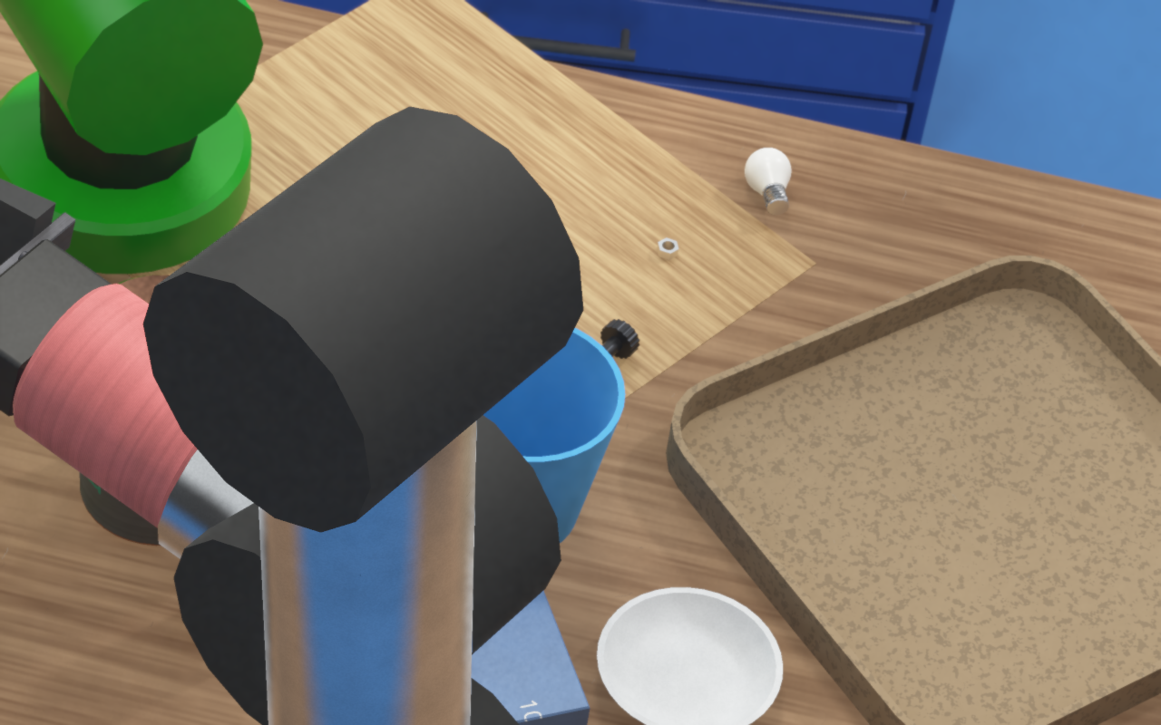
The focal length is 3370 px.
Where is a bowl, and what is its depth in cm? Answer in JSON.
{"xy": [689, 659], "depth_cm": 152.3}
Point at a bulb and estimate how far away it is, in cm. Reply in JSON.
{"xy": [769, 178], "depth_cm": 171.8}
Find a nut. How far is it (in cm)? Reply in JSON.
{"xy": [668, 245], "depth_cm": 170.1}
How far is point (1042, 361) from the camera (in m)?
1.671
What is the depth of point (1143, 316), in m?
1.703
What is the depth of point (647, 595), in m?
1.530
